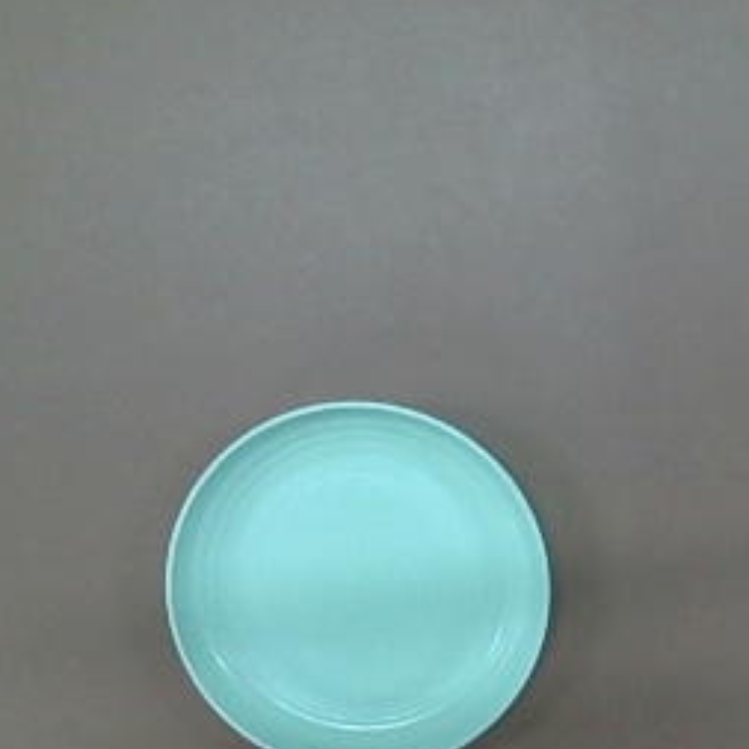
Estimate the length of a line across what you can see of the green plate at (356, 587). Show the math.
Physical span ≈ 20.0 cm
Edges: (164, 589), (552, 589)
Apparent span = 552 - 164 = 388 px
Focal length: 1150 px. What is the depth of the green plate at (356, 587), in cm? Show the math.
Depth = focal length × physical span / apparent span = 1150 × 20.0 / 388 = 59.3 cm
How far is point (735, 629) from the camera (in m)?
0.618
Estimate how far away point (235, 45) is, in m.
0.563
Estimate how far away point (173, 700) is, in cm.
63.0
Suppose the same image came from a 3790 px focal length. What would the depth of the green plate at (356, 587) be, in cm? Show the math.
Depth = focal length × physical span / apparent span = 3790 × 20.0 / 388 = 195.4 cm
